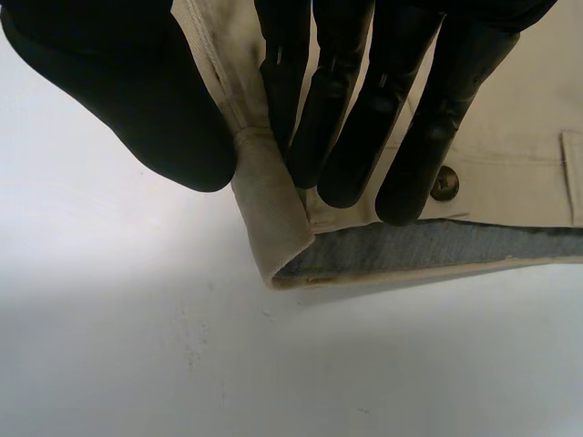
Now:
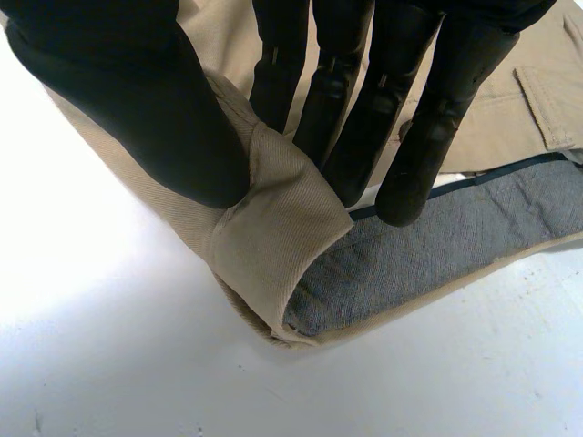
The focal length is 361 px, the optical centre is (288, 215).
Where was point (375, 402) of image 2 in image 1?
[416, 307]
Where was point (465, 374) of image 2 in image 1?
[489, 299]
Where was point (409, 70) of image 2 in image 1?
on the gripper
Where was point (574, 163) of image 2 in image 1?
out of view
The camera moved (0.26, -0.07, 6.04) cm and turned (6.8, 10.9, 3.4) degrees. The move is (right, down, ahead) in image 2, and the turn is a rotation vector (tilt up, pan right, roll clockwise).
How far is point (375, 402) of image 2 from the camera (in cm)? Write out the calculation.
Same point in image 1: (416, 307)
Lens distortion: small
With the camera's turn undone = (416, 307) rotated by (-6.8, -10.9, -3.4) degrees = (352, 343)
Shift in y = 343 - 402 = -59 px
Pixels from centre = 343 - 215 = 128 px
Depth = (focal length × move down - pixels from centre × move ahead) / shift = (361 × (-0.07) - 128 × 6.04) / (-59) = (-25.27 - 773.12) / (-59) = -798.39 / (-59) = 13.5 cm
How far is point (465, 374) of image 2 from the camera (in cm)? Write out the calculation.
Same point in image 1: (489, 299)
Lens distortion: small
With the camera's turn undone = (489, 299) rotated by (-6.8, -10.9, -3.4) degrees = (417, 327)
Shift in x = 417 - 465 = -48 px
Pixels from centre = 417 - 288 = 129 px
Depth = (focal length × move right - pixels from centre × move ahead) / shift = (361 × 0.26 - 129 × 6.04) / (-48) = (93.86 - 779.16) / (-48) = -685.3 / (-48) = 14.3 cm
